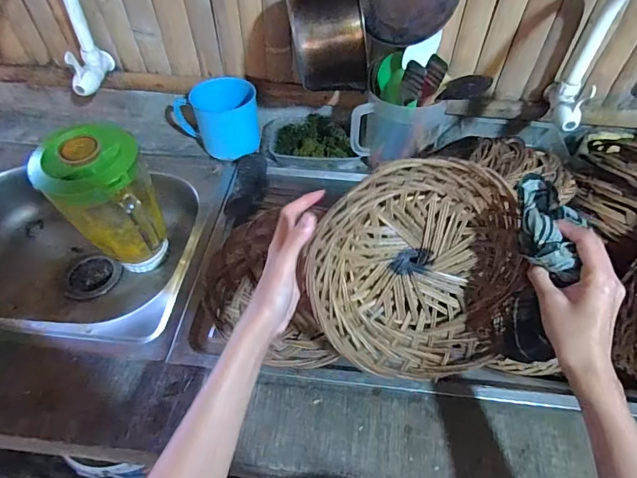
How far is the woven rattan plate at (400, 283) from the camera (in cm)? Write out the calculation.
Endpoints: (303, 269), (526, 269)
Physical span ≈ 22.7 cm
Apparent span = 526 − 303 = 223 px
Focal length ≈ 410 px
Depth = focal length × physical span / apparent span = 410 × 22.7 / 223 = 41.7 cm
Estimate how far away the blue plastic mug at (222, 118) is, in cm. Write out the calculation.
Endpoints: (173, 118), (258, 118)
Physical span ≈ 15.8 cm
Apparent span = 258 − 173 = 85 px
Depth = focal length × physical span / apparent span = 410 × 15.8 / 85 = 76.2 cm
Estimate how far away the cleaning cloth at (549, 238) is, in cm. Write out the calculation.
Endpoints: (527, 174), (571, 284)
Physical span ≈ 10.6 cm
Apparent span = √((571 − 527)² + (284 − 174)²) = 118 px
Depth = focal length × physical span / apparent span = 410 × 10.6 / 118 = 36.8 cm
